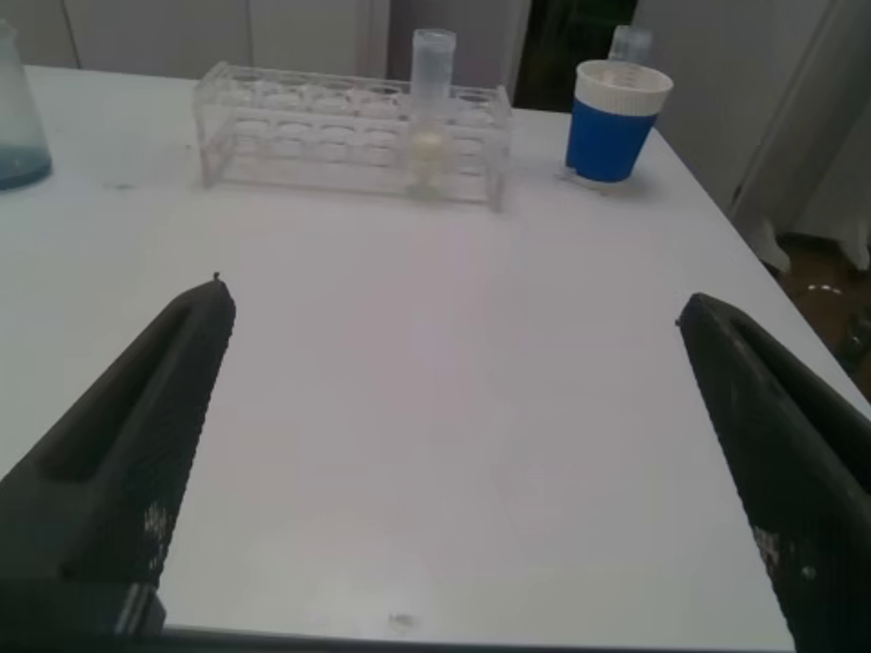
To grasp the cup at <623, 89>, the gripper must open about 63 millimeters.
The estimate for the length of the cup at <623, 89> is 98 millimeters.
